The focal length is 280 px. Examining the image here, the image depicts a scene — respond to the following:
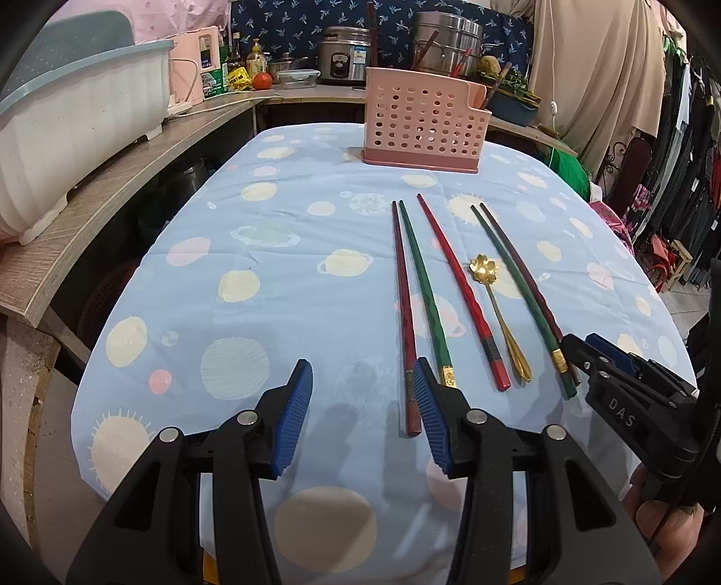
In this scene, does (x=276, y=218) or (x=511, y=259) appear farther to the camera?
(x=276, y=218)

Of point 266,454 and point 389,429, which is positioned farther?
point 389,429

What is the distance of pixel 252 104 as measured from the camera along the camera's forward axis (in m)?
0.501

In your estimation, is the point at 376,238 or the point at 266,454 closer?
the point at 266,454

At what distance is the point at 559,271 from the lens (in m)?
0.240

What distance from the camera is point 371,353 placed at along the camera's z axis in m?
0.173

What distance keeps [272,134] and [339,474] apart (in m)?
0.574

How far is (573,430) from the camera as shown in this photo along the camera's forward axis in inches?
5.22

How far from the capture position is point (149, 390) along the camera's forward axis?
137 millimetres

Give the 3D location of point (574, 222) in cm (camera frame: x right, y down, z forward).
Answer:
(32.5, -10.6, 32.0)

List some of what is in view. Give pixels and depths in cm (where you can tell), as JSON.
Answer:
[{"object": "curved wooden counter", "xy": [113, 198]}, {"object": "blue planet-print cloth", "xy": [280, 288], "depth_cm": 20.4}]

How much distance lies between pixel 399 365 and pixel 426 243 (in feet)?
0.423

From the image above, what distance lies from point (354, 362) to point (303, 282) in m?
0.076

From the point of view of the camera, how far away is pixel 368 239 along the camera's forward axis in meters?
0.251

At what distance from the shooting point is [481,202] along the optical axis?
316 millimetres

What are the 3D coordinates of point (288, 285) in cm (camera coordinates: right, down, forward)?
(-5.6, -0.5, 20.7)

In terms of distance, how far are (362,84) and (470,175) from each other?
2.602 feet

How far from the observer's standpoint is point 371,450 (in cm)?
13.2
